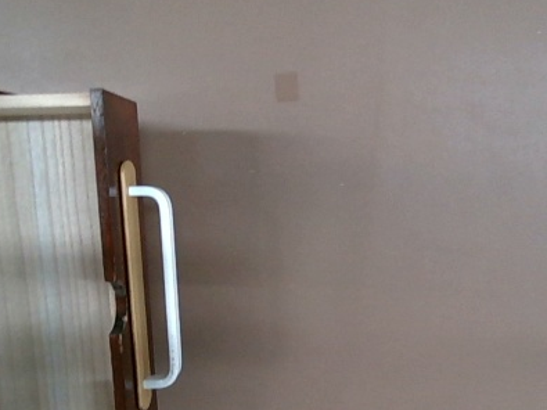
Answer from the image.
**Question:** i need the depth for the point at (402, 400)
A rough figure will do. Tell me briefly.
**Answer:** Roughly 23 in from the viewpoint.

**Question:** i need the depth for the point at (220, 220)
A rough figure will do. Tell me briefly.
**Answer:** Roughly 23 in from the viewpoint.

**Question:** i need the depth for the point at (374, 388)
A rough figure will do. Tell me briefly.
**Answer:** Roughly 23 in from the viewpoint.

